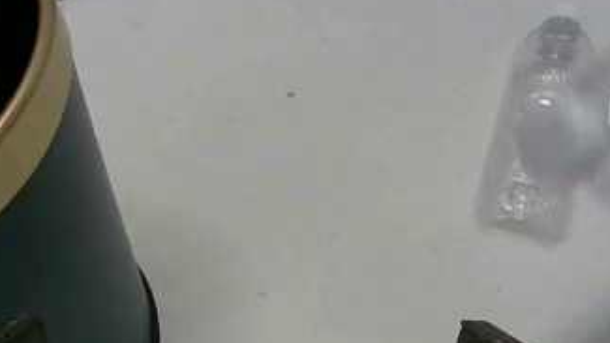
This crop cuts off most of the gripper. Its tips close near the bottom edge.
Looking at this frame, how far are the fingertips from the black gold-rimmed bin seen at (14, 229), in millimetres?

160

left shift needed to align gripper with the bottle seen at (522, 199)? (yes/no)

no

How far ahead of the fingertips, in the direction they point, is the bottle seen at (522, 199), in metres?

0.301

